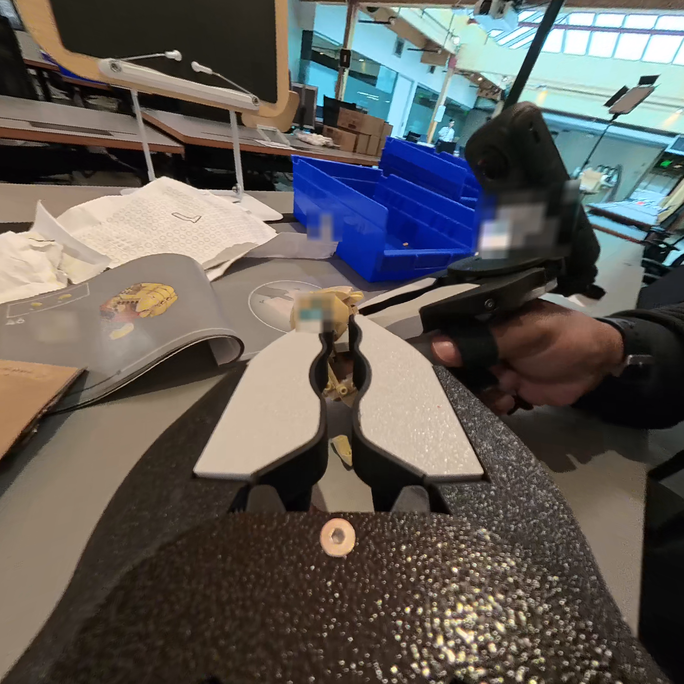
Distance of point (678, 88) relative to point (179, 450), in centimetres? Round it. 775
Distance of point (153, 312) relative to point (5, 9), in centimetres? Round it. 684
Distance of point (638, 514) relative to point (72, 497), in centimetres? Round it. 36
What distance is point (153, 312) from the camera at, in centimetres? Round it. 22
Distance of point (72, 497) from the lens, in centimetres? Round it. 15
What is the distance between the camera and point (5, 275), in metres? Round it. 0.24
